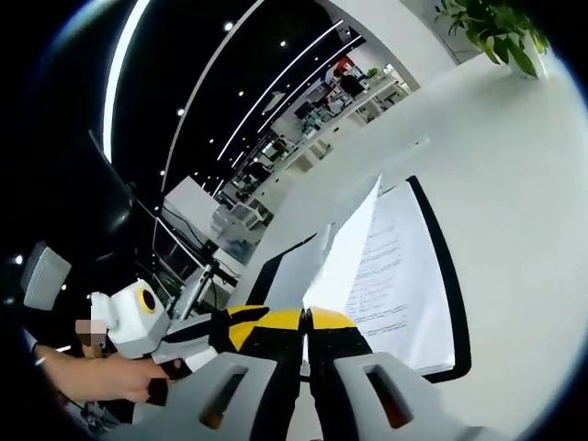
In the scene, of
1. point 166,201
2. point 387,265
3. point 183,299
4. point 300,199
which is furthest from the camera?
point 166,201

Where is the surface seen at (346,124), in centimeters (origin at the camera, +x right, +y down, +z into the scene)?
(53.8, -120.6, 207.0)

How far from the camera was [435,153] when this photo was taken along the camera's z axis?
0.29 m

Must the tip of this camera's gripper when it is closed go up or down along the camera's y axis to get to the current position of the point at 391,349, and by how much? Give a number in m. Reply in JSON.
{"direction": "down", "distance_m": 0.054}

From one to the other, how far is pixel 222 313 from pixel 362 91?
4.84 meters

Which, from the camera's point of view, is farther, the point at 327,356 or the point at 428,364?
the point at 428,364

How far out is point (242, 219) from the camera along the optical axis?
347.0 cm

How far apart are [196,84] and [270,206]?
92.76 inches

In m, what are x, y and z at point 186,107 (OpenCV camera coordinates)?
(-1.829, -1.841, 2.239)

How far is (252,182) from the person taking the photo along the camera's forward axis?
501.7 centimetres

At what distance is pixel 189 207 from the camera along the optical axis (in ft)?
13.32

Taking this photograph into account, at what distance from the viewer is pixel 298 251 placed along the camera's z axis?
0.47m

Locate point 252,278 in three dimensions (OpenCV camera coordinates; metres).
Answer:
(-0.162, 0.176, 0.598)

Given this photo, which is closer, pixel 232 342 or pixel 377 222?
pixel 232 342

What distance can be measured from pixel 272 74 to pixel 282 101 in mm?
1759

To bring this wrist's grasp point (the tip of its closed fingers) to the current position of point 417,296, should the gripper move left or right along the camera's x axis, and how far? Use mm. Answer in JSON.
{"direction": "right", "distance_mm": 110}

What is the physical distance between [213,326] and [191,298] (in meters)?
0.43

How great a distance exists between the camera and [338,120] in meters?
2.13

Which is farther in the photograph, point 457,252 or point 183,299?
point 183,299

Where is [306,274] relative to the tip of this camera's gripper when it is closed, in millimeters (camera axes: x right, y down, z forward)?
(4, 32, 234)

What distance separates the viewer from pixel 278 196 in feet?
9.41

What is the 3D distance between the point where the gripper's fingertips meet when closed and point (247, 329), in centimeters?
7.8

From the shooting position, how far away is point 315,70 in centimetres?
483.5

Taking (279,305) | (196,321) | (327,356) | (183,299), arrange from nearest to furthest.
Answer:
(327,356)
(196,321)
(279,305)
(183,299)

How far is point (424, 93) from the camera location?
552mm

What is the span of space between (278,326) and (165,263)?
0.92 metres

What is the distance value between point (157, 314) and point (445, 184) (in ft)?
1.35
